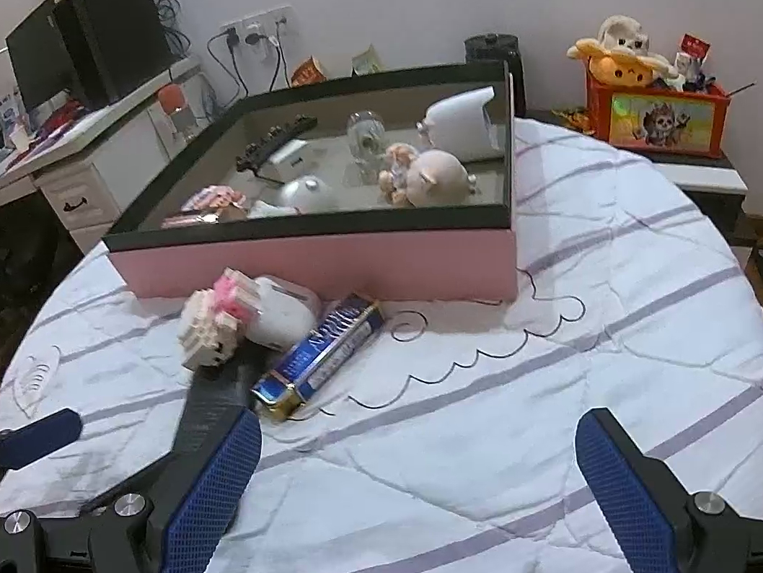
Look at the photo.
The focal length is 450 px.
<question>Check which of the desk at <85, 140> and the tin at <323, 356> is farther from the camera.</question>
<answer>the desk</answer>
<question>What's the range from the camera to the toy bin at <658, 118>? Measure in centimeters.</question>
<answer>83.1 centimeters</answer>
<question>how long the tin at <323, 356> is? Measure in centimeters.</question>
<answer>7.7 centimeters</answer>
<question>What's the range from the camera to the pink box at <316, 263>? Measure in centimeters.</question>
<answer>24.0 centimeters</answer>
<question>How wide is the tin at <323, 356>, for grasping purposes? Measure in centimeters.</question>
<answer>2.2 centimeters</answer>
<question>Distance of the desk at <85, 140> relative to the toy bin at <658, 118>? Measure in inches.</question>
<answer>53.0 inches</answer>
